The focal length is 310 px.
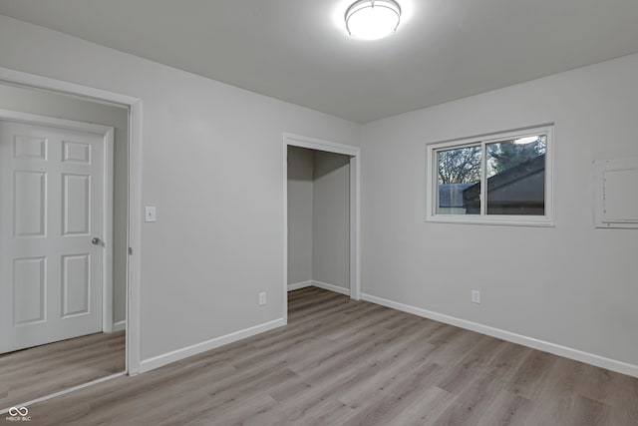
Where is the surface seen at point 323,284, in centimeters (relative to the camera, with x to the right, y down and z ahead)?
(7, 116, 503)

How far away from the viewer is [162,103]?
8.36 ft

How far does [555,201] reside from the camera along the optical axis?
107 inches

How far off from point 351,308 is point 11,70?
12.3 feet

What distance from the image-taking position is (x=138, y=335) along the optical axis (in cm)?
241

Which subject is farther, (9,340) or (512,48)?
(9,340)

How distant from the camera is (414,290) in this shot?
148 inches

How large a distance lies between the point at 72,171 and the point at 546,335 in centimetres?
473

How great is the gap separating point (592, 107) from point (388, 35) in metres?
1.85

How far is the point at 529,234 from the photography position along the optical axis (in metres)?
2.88

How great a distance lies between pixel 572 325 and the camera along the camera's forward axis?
8.68 ft

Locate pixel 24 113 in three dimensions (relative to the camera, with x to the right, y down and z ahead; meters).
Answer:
(-2.58, -0.87, 2.72)

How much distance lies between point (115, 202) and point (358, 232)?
2933 millimetres

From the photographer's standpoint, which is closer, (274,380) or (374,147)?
(274,380)

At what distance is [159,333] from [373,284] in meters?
2.65

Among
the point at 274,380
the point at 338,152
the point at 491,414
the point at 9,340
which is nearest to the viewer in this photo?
the point at 491,414

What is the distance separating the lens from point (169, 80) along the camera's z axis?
259 centimetres

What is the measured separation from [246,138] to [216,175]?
51cm

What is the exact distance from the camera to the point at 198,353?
8.96 ft

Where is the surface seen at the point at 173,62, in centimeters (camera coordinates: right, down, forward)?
(-117, -122, 250)

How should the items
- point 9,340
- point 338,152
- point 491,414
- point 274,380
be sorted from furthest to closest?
point 338,152, point 9,340, point 274,380, point 491,414

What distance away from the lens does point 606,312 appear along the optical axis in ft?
8.14

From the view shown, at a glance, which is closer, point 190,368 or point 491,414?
point 491,414
